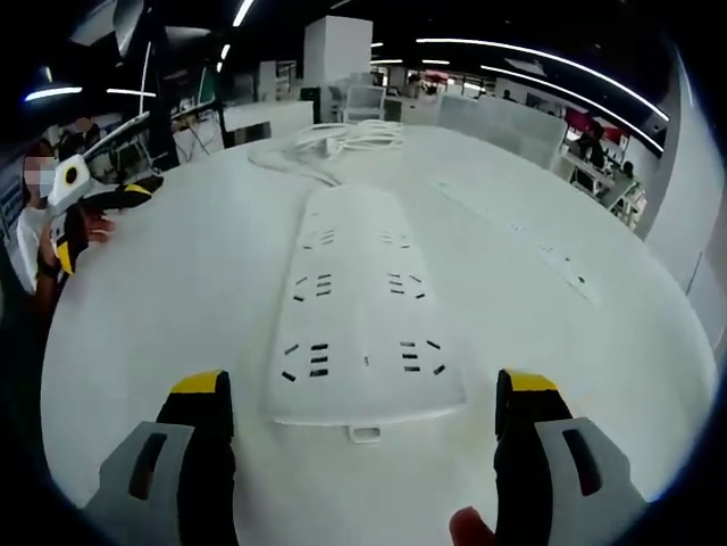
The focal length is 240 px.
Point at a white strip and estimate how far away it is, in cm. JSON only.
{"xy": [366, 324], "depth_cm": 11.5}
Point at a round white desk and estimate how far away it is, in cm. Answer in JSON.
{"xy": [170, 296], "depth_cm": 15.7}
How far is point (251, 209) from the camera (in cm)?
25.7
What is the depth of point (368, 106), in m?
2.430
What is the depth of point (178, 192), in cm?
31.3
